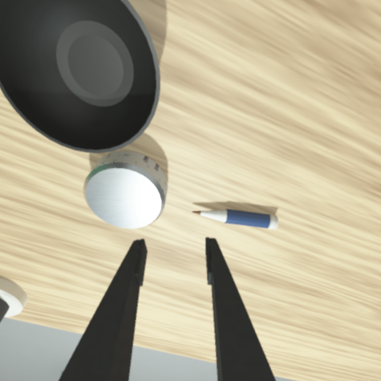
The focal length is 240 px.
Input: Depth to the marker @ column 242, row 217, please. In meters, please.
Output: 0.284 m.
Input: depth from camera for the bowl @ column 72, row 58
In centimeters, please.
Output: 20.5 cm.
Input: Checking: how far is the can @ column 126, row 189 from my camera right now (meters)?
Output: 0.241 m.
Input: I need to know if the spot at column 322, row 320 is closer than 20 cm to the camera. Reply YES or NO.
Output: NO.
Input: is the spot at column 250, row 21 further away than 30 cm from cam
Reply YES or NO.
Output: NO.
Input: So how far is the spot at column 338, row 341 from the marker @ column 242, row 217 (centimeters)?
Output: 40.4 cm.
